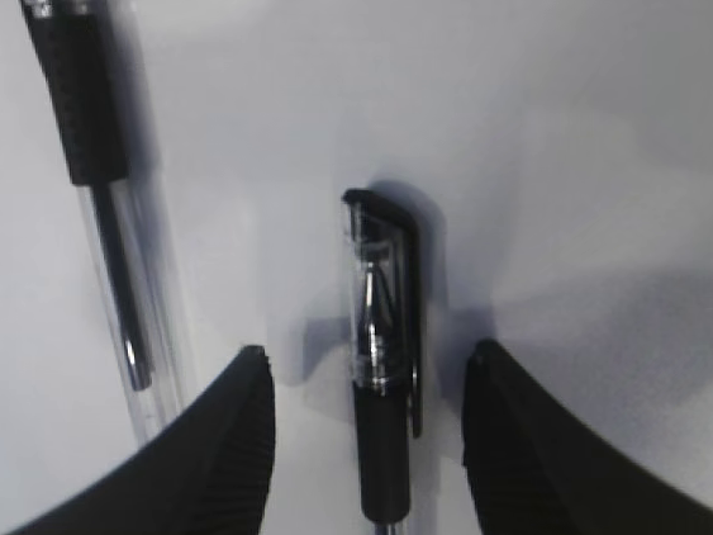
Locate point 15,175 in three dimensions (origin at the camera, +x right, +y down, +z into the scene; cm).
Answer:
(-7.1, -1.9, 13.1)

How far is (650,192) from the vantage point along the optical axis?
0.10m

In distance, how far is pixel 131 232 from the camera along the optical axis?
0.13 meters

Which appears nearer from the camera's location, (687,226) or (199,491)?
(199,491)

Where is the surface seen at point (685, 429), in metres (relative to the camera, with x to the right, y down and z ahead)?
(0.061, 0.030, 0.116)

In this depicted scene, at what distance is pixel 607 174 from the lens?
10.2cm

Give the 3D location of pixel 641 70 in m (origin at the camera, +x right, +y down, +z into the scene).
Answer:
(0.044, -0.031, 0.095)

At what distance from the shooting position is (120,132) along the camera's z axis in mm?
119

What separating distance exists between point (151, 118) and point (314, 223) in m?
0.04

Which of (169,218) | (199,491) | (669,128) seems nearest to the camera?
(199,491)

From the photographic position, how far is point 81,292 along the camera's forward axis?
0.454ft

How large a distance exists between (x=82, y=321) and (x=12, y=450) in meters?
0.05

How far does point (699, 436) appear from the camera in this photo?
0.12 m

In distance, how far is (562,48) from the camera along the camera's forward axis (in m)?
0.10

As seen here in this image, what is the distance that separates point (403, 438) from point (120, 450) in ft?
0.24

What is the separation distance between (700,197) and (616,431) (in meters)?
0.05

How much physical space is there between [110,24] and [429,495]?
113 mm

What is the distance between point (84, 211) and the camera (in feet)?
0.43

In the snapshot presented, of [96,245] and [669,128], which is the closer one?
[669,128]

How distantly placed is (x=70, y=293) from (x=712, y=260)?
5.02 inches

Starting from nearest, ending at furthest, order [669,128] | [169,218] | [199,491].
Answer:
[199,491] → [669,128] → [169,218]

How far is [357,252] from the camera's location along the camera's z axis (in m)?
0.11

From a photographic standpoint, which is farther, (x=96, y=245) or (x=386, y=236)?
(x=96, y=245)
